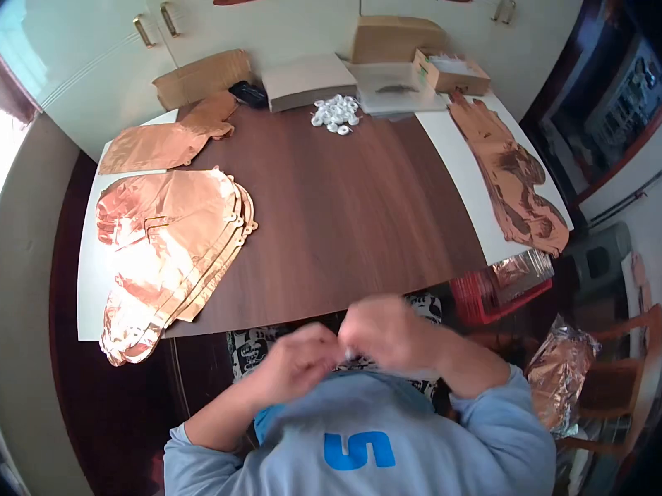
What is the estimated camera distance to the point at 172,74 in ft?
1.381

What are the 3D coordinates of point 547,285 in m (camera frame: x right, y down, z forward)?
(0.773, 0.138, 0.650)

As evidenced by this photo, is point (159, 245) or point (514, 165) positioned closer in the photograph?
point (159, 245)

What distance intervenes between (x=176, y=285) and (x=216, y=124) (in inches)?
14.25

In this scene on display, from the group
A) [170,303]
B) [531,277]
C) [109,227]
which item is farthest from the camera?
[531,277]

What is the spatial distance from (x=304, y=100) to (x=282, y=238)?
1.037 ft

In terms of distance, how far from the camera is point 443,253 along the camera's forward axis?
38.8 centimetres

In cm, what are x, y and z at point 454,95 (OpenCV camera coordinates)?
(31.8, -37.7, 50.1)

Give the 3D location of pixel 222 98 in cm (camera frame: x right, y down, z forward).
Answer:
(-25.6, -36.2, 49.3)

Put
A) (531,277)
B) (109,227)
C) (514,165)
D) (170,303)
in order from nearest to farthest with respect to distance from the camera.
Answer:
1. (170,303)
2. (109,227)
3. (514,165)
4. (531,277)

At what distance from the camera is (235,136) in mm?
470

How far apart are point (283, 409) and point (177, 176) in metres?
0.492

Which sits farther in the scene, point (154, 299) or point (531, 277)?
point (531, 277)

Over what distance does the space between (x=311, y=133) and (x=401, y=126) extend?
0.188 meters

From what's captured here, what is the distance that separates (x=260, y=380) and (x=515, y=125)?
79.4 centimetres

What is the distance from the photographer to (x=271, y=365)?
245 millimetres

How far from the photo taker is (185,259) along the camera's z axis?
14.79 inches

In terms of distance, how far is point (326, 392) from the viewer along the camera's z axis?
0.418 m

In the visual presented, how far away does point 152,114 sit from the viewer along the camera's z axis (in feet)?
1.857

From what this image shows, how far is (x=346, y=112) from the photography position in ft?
1.551

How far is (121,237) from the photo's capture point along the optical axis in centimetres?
38.5

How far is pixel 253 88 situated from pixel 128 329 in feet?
1.907
